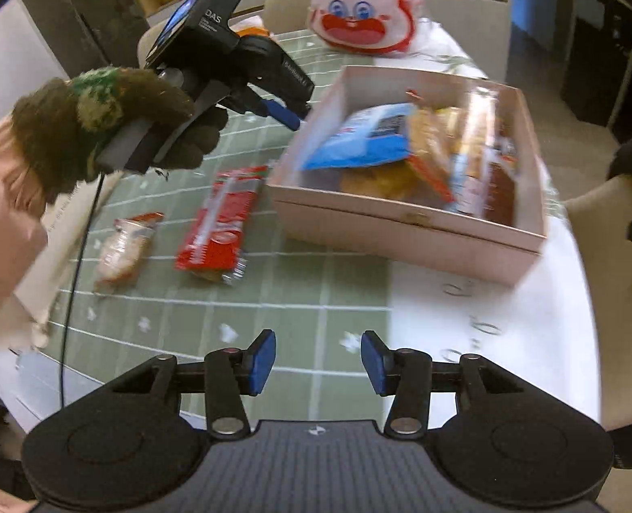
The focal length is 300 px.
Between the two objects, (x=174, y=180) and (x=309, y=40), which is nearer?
(x=174, y=180)

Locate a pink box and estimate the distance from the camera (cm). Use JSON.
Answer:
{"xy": [410, 231], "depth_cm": 19.7}

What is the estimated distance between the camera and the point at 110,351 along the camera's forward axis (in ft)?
0.810

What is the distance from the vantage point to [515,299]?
19.3 centimetres

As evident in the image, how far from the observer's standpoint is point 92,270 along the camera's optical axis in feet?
1.023

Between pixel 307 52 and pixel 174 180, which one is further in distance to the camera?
pixel 307 52

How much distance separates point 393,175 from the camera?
0.770 feet

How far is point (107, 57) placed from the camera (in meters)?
1.154

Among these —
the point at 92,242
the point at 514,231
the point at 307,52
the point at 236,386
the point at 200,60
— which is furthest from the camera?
the point at 307,52

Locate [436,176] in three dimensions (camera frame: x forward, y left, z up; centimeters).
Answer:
(20.3, -8.7, 5.9)

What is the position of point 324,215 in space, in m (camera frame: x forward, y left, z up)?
(0.216, -0.006, 0.030)

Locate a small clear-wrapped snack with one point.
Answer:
(125, 245)

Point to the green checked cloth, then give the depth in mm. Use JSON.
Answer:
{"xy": [313, 292], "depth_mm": 233}

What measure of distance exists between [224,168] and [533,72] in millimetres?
2606

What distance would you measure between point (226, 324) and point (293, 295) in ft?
0.200

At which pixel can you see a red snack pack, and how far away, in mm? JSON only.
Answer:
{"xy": [220, 227], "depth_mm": 267}

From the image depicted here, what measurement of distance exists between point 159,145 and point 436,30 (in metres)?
0.548

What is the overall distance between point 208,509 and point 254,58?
10.20 inches

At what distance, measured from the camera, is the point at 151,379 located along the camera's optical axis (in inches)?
2.94

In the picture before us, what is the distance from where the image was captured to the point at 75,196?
0.335 metres

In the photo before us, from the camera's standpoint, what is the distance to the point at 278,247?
0.262 meters
